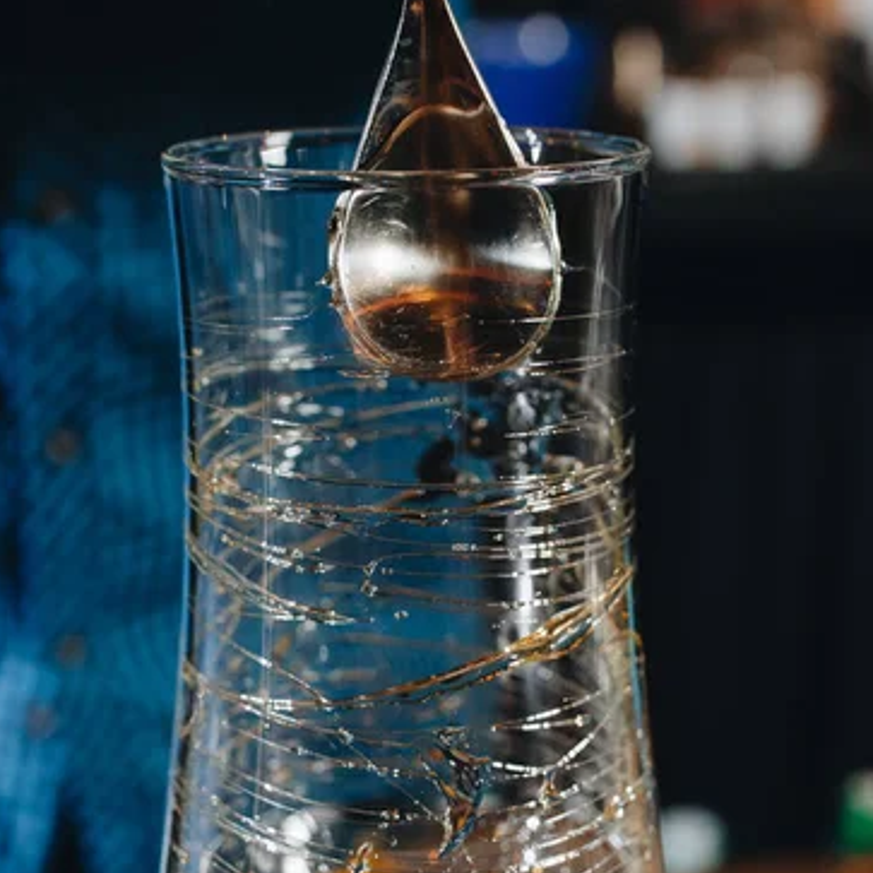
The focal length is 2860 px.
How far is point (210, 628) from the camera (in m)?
0.439
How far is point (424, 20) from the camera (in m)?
0.426
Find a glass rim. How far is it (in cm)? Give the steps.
Position in the image: (325, 179)
Endpoints: (162, 164), (648, 159)
Size in pixels = sqrt((648 - 162)^2 + (164 - 159)^2) = 486 px
Physical size ≈ 7.1 cm
Distance = focal length * physical size / size in pixels = 2860 * 7.1 / 486 = 41.8 cm
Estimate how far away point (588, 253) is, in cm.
41.7
